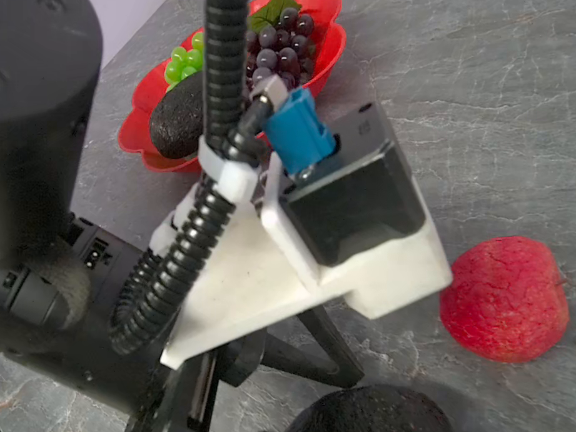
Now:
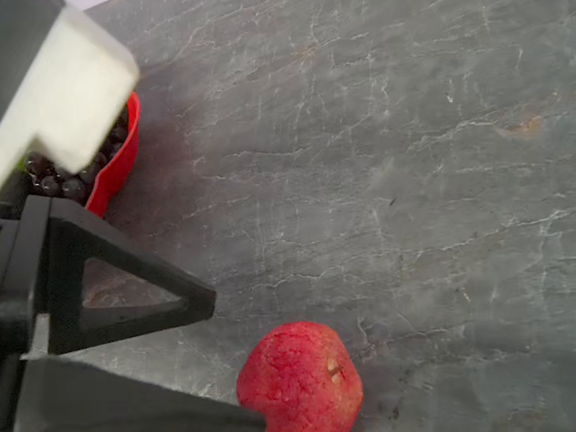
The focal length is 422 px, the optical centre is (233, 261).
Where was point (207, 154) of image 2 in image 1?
[394, 98]
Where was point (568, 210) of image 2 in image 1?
out of view
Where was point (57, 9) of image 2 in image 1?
moved
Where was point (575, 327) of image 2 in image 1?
out of view
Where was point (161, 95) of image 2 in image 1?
[347, 41]
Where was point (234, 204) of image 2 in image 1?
[423, 145]
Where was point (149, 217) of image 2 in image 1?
hidden
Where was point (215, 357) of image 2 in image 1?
hidden
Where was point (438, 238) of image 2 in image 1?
out of view
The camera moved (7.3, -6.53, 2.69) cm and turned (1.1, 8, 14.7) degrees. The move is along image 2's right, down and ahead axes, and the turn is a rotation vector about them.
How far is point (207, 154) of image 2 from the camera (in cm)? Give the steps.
Match in image 1: (394, 98)
Lens distortion: small, but non-square pixels can throw off triangulation
Estimated depth ≈ 35.5 cm
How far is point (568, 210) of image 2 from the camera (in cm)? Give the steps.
Match in image 1: out of view, so can't triangulate
Estimated depth ≈ 20.3 cm
